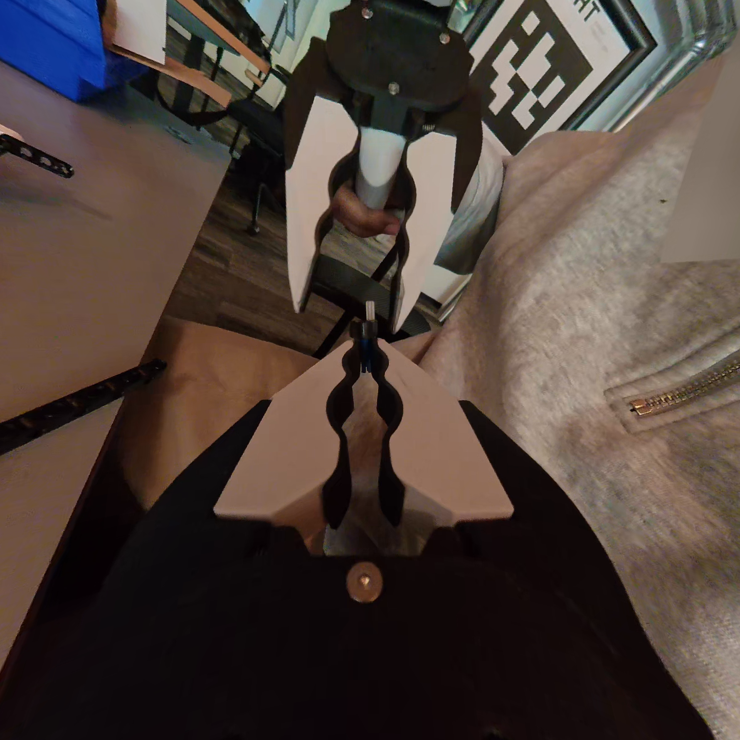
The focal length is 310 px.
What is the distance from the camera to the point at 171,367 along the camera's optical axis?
0.605 feet

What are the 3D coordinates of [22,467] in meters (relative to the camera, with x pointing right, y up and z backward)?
(-0.129, -0.036, -0.115)

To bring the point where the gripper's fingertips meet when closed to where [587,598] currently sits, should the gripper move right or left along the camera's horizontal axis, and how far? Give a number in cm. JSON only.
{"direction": "right", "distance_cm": 3.6}

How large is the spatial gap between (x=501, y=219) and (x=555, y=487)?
278 mm

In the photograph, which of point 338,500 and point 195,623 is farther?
point 338,500

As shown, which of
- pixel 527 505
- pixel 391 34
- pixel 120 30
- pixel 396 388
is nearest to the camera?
pixel 527 505

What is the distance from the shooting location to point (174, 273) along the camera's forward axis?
0.235m

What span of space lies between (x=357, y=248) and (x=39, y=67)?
118.38 inches

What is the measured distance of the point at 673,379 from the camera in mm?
154

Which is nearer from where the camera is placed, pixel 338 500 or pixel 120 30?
pixel 338 500

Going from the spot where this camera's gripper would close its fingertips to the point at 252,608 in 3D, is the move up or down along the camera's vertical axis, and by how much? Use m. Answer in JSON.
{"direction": "down", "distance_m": 0.051}

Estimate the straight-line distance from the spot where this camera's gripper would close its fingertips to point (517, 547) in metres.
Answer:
0.109

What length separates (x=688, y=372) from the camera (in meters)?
0.151

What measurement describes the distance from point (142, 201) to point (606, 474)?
0.386 m

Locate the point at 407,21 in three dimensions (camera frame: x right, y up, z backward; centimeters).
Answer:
(1.9, 17.4, -15.5)

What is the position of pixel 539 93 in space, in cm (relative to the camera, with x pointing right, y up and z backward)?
(28.7, 46.7, -52.5)

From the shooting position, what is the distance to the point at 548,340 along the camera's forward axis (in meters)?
0.189

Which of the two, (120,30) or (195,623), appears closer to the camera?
(195,623)

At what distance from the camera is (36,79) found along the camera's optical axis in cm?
29.5

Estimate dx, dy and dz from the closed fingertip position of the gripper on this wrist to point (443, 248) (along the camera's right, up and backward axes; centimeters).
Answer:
(7.6, 11.1, -16.9)

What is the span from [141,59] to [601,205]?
470mm

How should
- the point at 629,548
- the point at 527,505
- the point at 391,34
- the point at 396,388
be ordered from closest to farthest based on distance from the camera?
the point at 527,505 < the point at 396,388 < the point at 629,548 < the point at 391,34

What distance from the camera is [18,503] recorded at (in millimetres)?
108

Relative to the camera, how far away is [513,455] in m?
0.077

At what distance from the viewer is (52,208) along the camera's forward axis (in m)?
0.205

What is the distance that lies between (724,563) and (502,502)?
4.44 inches

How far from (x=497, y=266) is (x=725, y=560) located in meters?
0.203
